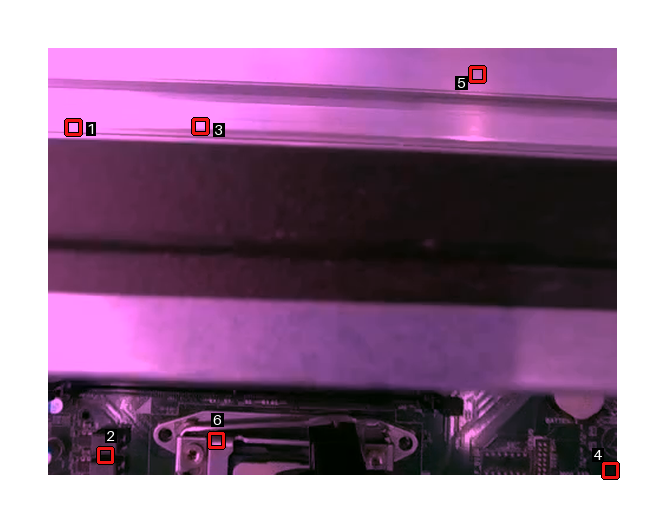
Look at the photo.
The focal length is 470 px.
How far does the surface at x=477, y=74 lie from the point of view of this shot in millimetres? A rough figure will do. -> 219 mm.
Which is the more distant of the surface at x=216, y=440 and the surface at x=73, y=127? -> The surface at x=73, y=127.
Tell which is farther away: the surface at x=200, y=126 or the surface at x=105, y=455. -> The surface at x=200, y=126.
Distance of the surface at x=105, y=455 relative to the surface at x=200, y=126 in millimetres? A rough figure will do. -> 144 mm.
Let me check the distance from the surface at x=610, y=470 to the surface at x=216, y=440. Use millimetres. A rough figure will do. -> 156 mm.
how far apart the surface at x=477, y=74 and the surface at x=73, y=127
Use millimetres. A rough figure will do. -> 186 mm.
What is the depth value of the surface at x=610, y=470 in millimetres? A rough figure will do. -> 190 mm.
